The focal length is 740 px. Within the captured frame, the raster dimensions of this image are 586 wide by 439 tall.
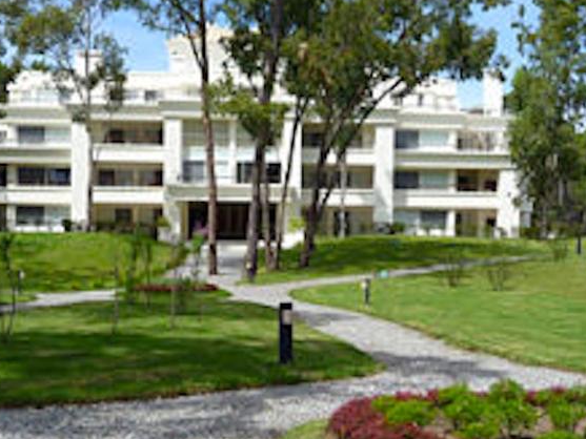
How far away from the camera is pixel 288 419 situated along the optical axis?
8.36 m

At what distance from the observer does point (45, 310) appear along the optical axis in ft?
61.6

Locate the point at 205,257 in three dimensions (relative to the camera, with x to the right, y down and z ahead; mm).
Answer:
(-4769, 2110, 40534)

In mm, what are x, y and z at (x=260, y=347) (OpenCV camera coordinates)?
(-577, 2258, 13028)

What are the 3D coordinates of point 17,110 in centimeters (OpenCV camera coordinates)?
(-1914, -752, 5206)

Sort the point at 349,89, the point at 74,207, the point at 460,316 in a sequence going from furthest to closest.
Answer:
the point at 74,207
the point at 349,89
the point at 460,316

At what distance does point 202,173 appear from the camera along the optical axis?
4842 cm

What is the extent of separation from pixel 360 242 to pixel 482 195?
42.5ft

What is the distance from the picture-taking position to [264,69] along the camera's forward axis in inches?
1233

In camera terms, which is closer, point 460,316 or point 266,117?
point 460,316

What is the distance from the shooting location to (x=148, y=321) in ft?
52.4

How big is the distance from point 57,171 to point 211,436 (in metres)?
47.0

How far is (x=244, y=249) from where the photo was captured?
4576 centimetres

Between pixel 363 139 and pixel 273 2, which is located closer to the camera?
pixel 273 2

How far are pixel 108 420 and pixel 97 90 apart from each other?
47.6 m

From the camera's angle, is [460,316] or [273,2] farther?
[273,2]

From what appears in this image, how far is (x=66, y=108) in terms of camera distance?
48.1 meters

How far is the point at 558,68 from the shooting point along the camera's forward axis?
141 ft

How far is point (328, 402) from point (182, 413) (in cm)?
185

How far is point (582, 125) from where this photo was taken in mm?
48925

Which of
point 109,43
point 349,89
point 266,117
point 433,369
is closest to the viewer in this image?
point 433,369

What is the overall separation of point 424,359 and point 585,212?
47.5 m

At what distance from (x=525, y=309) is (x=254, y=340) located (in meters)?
9.24
